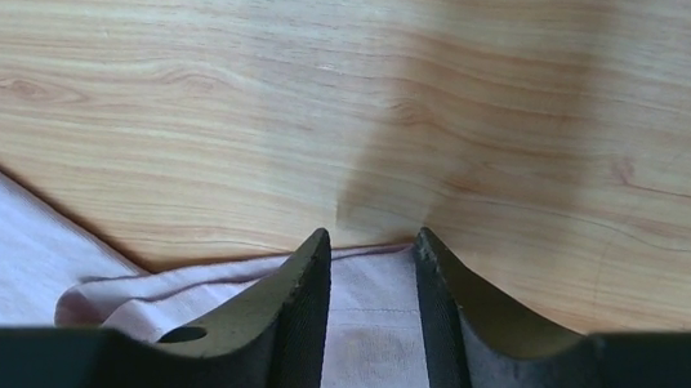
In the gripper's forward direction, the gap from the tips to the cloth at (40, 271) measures 0.025 m.
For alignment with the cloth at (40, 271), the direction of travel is left.
